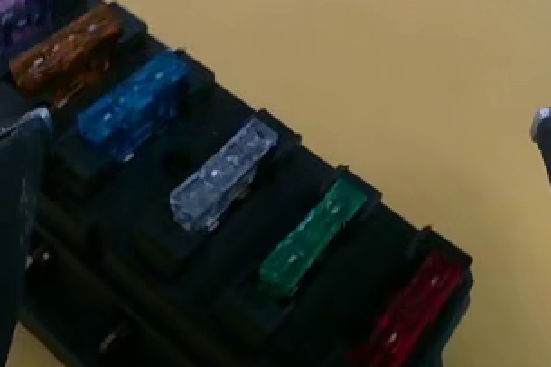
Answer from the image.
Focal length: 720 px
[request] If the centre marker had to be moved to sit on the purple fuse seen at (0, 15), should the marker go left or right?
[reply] left
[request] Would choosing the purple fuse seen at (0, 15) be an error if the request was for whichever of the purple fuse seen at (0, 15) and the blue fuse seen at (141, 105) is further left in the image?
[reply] no
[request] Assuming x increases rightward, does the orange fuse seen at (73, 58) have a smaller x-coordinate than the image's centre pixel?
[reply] yes
